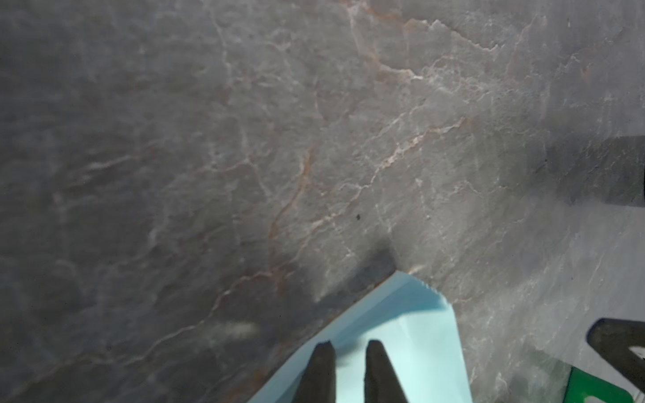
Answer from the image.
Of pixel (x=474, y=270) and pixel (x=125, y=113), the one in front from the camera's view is pixel (x=125, y=113).
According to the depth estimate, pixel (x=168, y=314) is 3 inches from the camera.
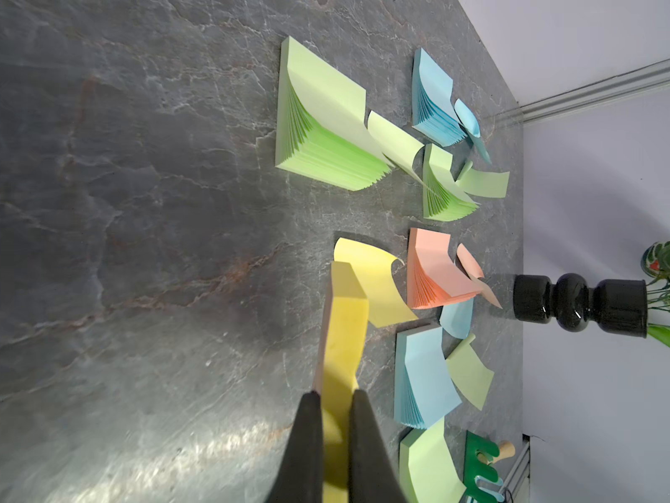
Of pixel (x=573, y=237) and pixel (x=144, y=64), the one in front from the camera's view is pixel (x=144, y=64).
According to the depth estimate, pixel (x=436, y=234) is 12 inches from the camera.
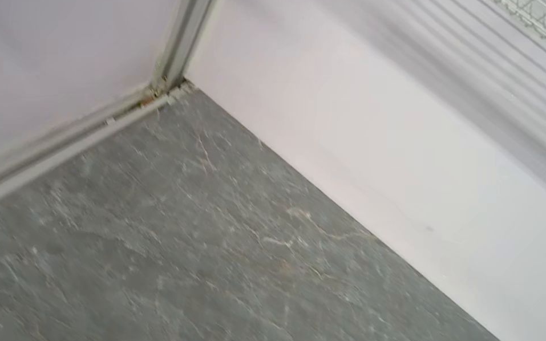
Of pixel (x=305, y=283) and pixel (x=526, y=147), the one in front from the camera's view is pixel (x=305, y=283).
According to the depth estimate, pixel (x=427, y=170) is 20 inches from the camera.
